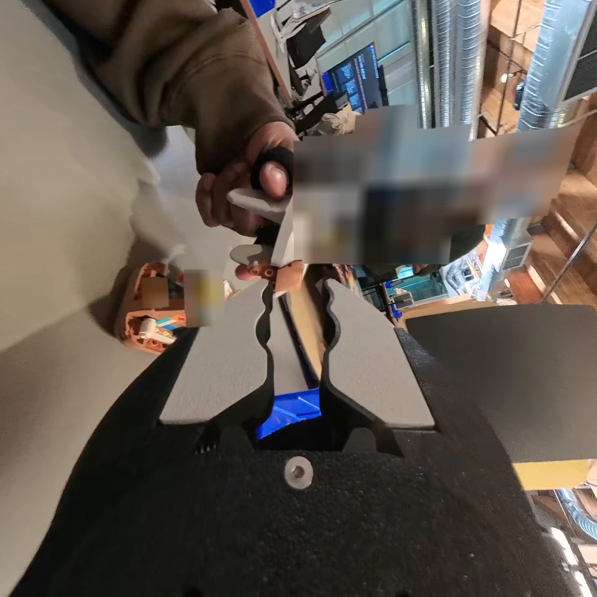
- camera range to the spot at pixel x=130, y=334 (cm): 14.8
- straight-line distance the spot at pixel x=92, y=388 to the spot at pixel x=130, y=334 (cm): 3.6
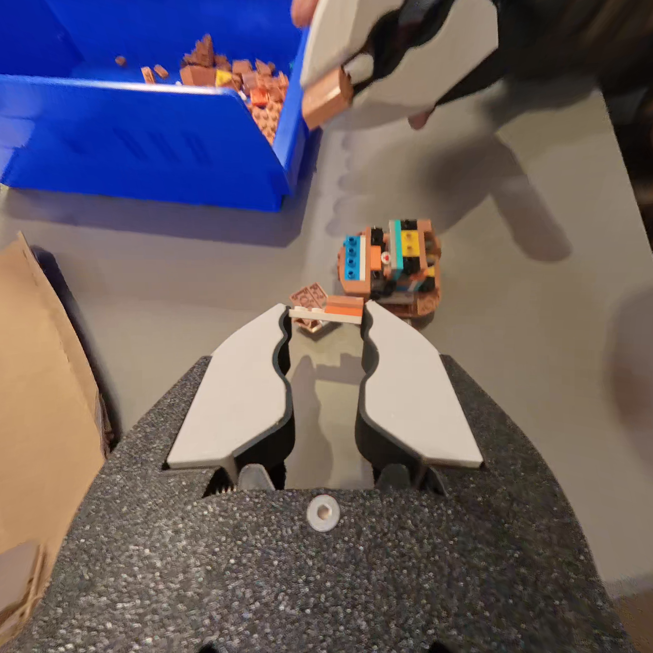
- camera range to the spot at pixel x=296, y=417 (cm): 18.6
- straight-line distance the spot at pixel x=33, y=564 to the spot at pixel x=296, y=417 (cm): 17.3
